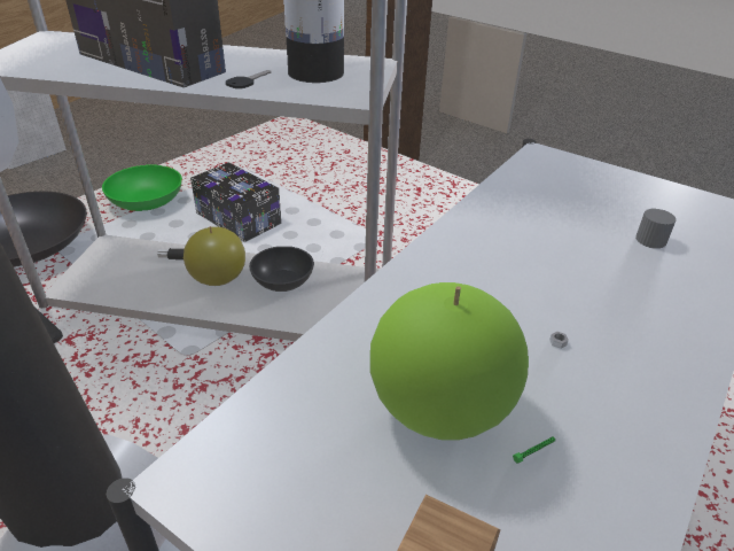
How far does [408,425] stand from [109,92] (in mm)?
490

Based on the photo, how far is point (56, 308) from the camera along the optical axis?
815 mm

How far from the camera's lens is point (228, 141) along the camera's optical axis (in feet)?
4.07

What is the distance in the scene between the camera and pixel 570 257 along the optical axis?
462mm

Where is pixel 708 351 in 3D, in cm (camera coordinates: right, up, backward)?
(21.8, -4.9, -38.3)

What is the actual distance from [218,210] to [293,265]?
18.4 cm

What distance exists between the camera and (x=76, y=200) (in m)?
0.96

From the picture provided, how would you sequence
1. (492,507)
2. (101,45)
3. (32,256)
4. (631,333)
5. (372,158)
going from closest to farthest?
(492,507)
(631,333)
(372,158)
(101,45)
(32,256)

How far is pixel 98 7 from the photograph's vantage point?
61.6 centimetres

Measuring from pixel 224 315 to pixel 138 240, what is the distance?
0.769ft

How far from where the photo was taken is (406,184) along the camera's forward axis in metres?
1.11

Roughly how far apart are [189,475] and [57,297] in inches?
23.83

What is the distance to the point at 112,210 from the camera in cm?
101.6

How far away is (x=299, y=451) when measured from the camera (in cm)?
31.5

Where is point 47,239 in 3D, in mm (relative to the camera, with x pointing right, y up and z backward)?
(-497, 56, -935)

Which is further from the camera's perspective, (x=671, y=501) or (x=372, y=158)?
(x=372, y=158)

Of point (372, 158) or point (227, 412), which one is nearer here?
point (227, 412)

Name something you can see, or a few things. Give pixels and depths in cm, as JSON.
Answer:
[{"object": "bowl", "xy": [142, 187], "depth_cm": 106.5}, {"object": "box", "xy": [236, 201], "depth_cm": 91.5}, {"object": "cap", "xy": [655, 229], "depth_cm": 46.6}]
